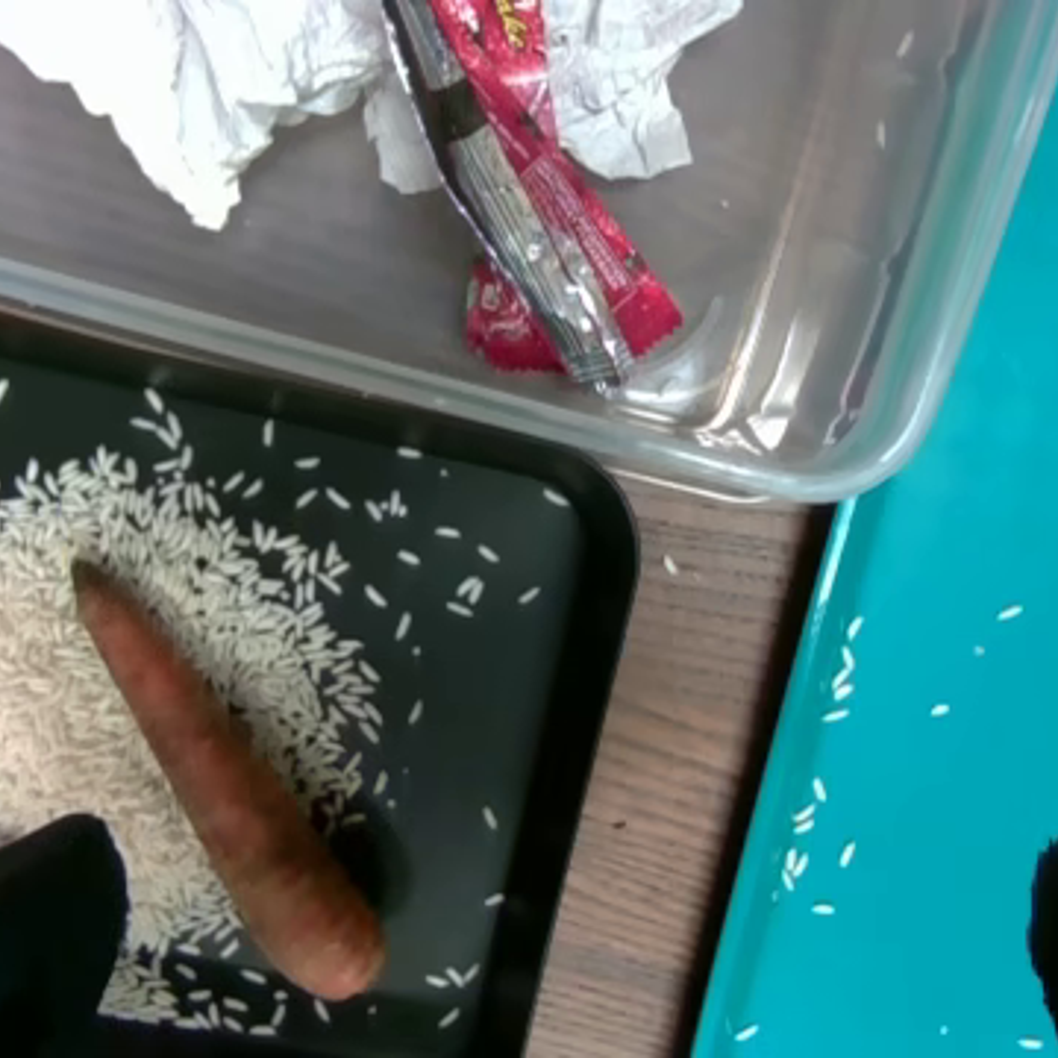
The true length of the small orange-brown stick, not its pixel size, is 12.4 centimeters.
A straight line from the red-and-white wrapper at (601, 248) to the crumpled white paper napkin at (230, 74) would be 8.4 centimeters long.
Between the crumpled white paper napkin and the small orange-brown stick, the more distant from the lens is the small orange-brown stick.
